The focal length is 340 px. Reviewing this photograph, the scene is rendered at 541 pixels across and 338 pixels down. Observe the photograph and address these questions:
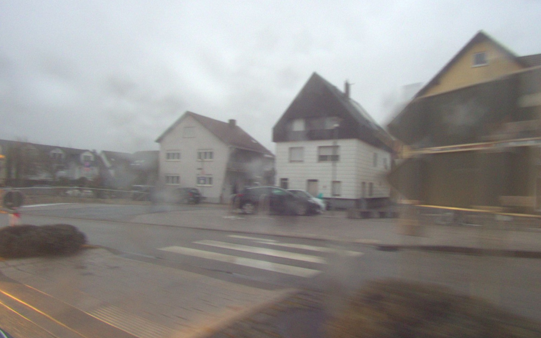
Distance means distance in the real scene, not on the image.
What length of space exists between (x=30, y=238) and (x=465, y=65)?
878cm

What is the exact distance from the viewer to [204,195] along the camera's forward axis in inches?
1491

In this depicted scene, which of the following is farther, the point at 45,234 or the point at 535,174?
the point at 45,234

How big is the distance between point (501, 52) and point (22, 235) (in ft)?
29.3

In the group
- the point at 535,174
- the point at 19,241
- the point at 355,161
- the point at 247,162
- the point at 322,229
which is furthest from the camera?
the point at 247,162

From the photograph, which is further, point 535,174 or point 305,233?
point 305,233

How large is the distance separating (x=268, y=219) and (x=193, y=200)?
21408 millimetres

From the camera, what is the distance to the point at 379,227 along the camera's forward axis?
37.1ft

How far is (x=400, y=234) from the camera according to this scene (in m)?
9.42

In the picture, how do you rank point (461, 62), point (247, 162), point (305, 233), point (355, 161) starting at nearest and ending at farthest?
point (461, 62) < point (305, 233) < point (355, 161) < point (247, 162)

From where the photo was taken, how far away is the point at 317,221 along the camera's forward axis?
13054 millimetres

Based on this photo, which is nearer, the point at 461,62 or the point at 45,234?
the point at 461,62

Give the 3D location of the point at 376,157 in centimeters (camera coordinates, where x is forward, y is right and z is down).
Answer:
(3562, 1128, -121)

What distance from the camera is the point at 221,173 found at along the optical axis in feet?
121

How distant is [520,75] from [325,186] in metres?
29.5

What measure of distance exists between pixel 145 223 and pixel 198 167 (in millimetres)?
26468

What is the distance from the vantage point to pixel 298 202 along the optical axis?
1658 cm

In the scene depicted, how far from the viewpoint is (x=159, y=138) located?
40.9 m

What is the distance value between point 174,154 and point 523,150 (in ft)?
133

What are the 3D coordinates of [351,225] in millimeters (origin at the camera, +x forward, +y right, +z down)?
(11875, 2872, 1937)

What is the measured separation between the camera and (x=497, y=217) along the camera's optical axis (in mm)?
2209

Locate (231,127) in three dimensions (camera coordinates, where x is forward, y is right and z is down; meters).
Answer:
(44.83, -5.14, -5.33)

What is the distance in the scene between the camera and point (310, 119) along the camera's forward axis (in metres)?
32.7
